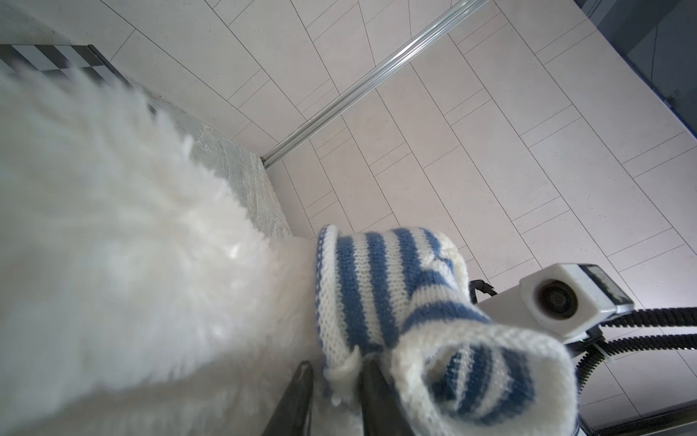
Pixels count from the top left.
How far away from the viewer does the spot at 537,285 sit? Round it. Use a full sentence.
Judging by eye, the spot at 537,285 is 6 in from the camera.

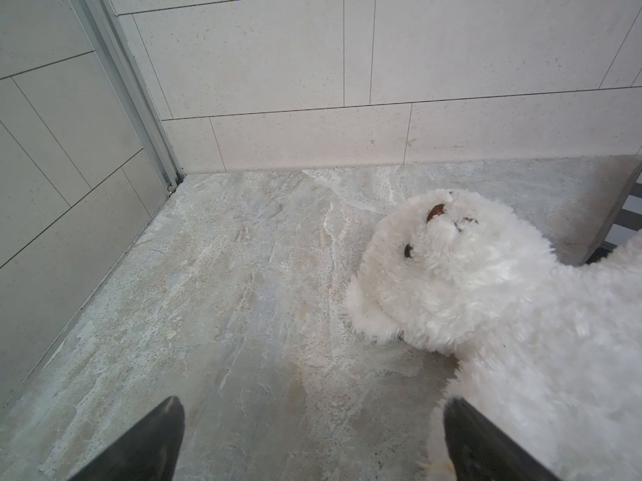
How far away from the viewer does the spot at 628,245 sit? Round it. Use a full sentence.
Judging by eye, the spot at 628,245 is 7 in from the camera.

